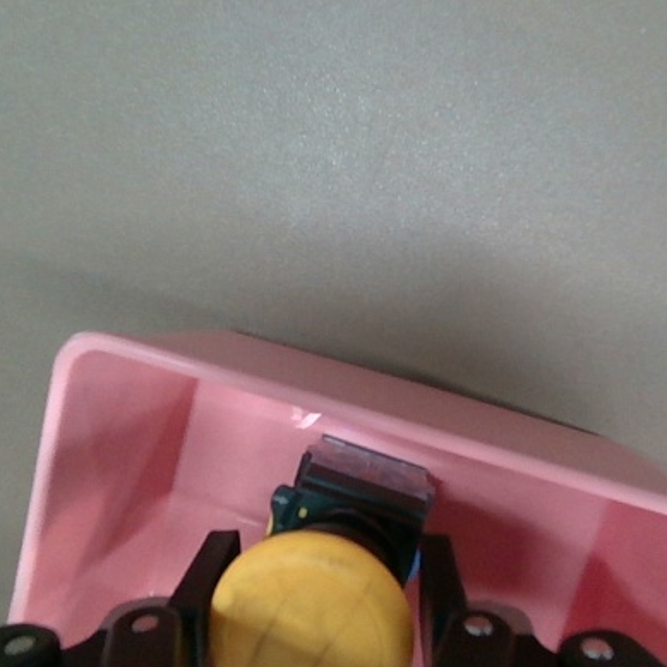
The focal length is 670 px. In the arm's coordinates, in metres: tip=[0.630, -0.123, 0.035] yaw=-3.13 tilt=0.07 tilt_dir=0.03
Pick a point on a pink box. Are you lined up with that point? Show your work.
Pink box: pixel (172, 439)
Going straight down, the gripper lands at: (332, 573)
Error right in the image ≈ -0.050 m
Error up in the image ≈ 0.026 m
Image right, in the arm's axes = (cos(yaw), sin(yaw)) = (cos(-3.13), sin(-3.13)) = (-1.000, -0.012)
Image up, in the arm's axes = (-sin(yaw), cos(yaw)) = (0.012, -1.000)
Move = error right * image right + error up * image up = -0.050 * (-1.000, -0.012) + 0.026 * (0.012, -1.000) = (0.050, -0.025) m
Target = tip + move = (0.630, -0.123) + (0.050, -0.025) = (0.680, -0.148) m
Length of the move = sqrt(0.050^2 + (-0.025)^2) = 0.056 m
Lined up (within 0.02 m)? 0.056 >= 0.02, so no
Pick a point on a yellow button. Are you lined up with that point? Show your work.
Yellow button: pixel (309, 628)
Going straight down, the gripper lands at: (332, 573)
Error right in the image ≈ 0.001 m
Error up in the image ≈ 0.010 m, after correcting for the viewing angle (in raw pixels, the point is below the landing spot)
Image right, in the arm's axes = (cos(yaw), sin(yaw)) = (cos(-3.13), sin(-3.13)) = (-1.000, -0.012)
Image up, in the arm's axes = (-sin(yaw), cos(yaw)) = (0.012, -1.000)
Move = error right * image right + error up * image up = 0.001 * (-1.000, -0.012) + 0.010 * (0.012, -1.000) = (-0.001, -0.010) m
Target = tip + move = (0.630, -0.123) + (-0.001, -0.010) = (0.629, -0.133) m
Length of the move = sqrt((-0.001)^2 + (-0.010)^2) = 0.010 m
Lined up (within 0.02 m)? 0.010 < 0.02, so yes
